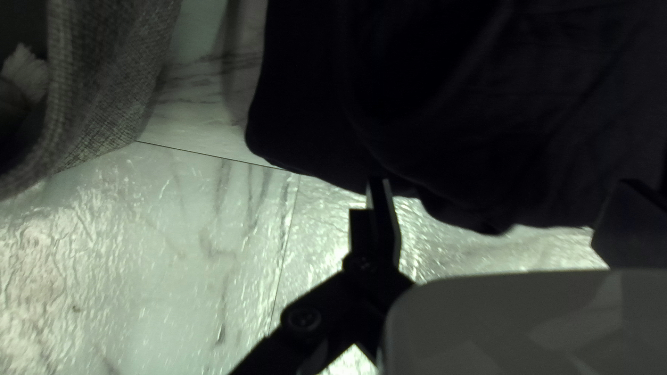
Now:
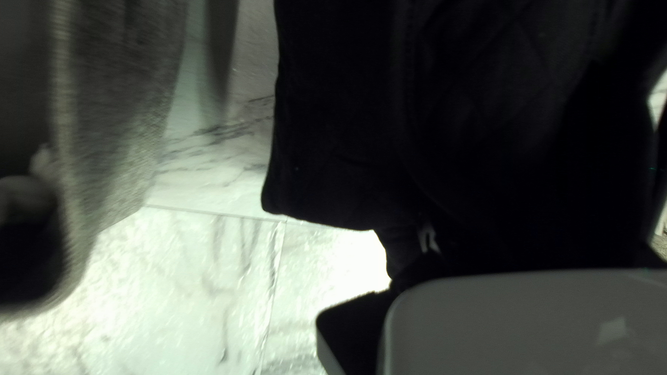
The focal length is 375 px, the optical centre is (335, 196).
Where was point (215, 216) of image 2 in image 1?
[219, 159]
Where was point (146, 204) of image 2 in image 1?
[140, 139]
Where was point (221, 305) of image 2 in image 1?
[221, 271]
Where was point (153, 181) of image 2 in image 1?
[150, 111]
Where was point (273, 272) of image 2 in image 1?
[283, 233]
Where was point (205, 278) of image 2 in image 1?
[204, 236]
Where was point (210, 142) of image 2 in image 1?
[217, 71]
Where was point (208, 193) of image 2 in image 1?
[213, 132]
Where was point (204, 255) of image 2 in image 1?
[204, 208]
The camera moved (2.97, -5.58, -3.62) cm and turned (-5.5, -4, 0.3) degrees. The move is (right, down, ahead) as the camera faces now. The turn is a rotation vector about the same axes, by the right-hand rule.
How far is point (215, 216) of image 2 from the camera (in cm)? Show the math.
Same point in image 1: (219, 159)
Lens distortion: small
Corrected for the turn = (219, 159) rotated by (5.5, 4, -0.3) degrees = (245, 124)
Shift in y = 124 - 216 = -92 px
Pixels from centre = 124 - 196 = -72 px
Depth = (focal length * move down - pixels from centre * move ahead) / shift = (375 * (-5.58) - (-72) * (-3.62)) / (-92) = (-2092.5 - 260.64) / (-92) = -2353.14 / (-92) = 25.6 cm
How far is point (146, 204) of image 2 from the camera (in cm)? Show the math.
Same point in image 1: (140, 139)
Lens distortion: small
Corrected for the turn = (140, 139) rotated by (5.5, 4, -0.3) degrees = (168, 105)
Shift in y = 105 - 204 = -99 px
Pixels from centre = 105 - 196 = -91 px
Depth = (focal length * move down - pixels from centre * move ahead) / shift = (375 * (-5.58) - (-91) * (-3.62)) / (-99) = (-2092.5 - 329.42) / (-99) = -2421.92 / (-99) = 24.5 cm
